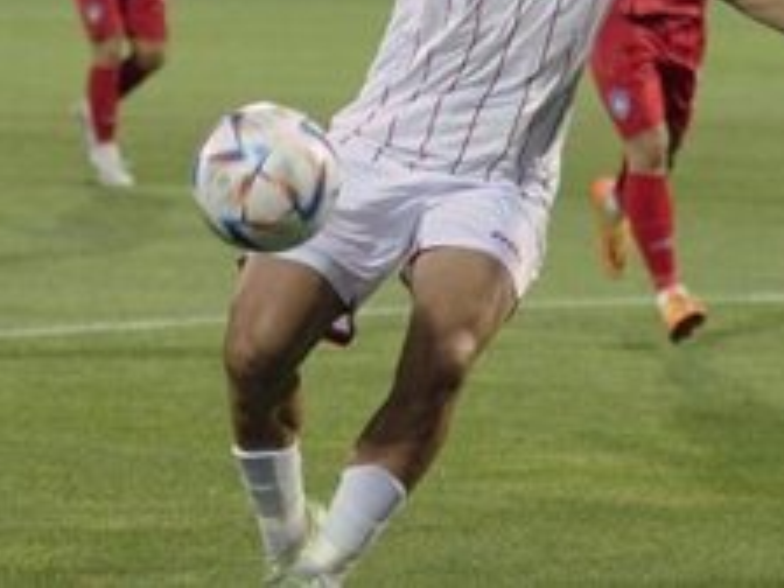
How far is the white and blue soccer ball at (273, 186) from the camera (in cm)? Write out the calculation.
Edges: (265, 101), (265, 252)
Actual span ≈ 30.3 cm
Span in the image = 252 − 101 = 151 px
Focal length ≈ 3650 px
Distance = focal length × actual span / span in the image = 3650 × 30.3 / 151 = 732.4 cm
